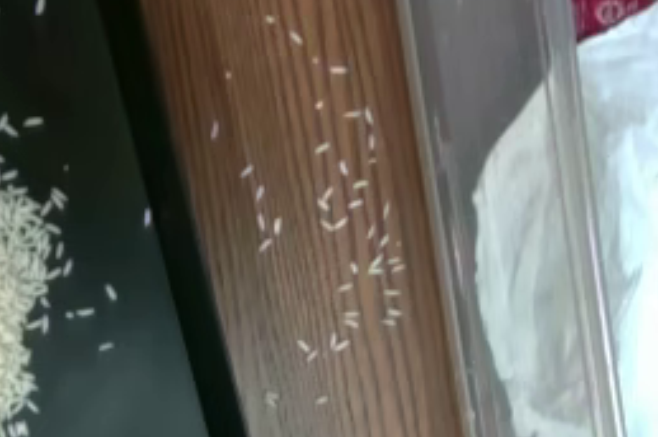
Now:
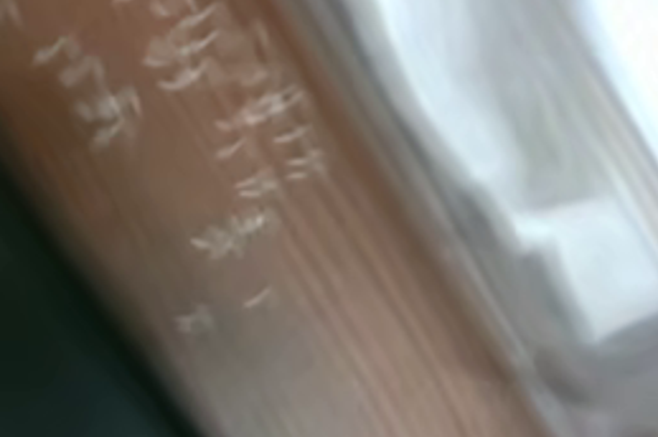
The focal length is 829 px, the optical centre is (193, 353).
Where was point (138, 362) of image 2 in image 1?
[218, 417]
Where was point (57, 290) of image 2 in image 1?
[181, 347]
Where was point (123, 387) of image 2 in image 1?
[201, 431]
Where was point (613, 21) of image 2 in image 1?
[649, 312]
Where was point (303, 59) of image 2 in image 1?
[421, 240]
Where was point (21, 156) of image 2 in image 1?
[192, 240]
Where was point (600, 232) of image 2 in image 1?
out of view
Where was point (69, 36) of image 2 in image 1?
[260, 164]
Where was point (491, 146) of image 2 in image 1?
[529, 356]
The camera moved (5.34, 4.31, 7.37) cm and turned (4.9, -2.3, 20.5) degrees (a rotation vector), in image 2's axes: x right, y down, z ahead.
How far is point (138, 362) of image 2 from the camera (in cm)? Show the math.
Same point in image 1: (218, 417)
Lens distortion: small
Without the rotation = (218, 417) rotated by (-4.9, 2.3, -20.5) degrees = (285, 469)
Shift in x = 285 - 138 = 147 px
Pixels from centre = 285 - 193 = 92 px
Depth = (focal length * move right - pixels from centre * move ahead) / shift = (829 * 5.34 - 92 * 7.37) / 147 = (4426.86 - 678.04) / 147 = 3748.82 / 147 = 25.5 cm
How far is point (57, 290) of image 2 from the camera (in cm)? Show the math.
Same point in image 1: (181, 347)
Lens distortion: small
Without the rotation = (181, 347) rotated by (-4.9, 2.3, -20.5) degrees = (225, 415)
Shift in x = 225 - 57 = 168 px
Pixels from centre = 225 - 193 = 32 px
Depth = (focal length * move right - pixels from centre * move ahead) / shift = (829 * 5.34 - 32 * 7.37) / 168 = (4426.86 - 235.84) / 168 = 4191.02 / 168 = 24.9 cm
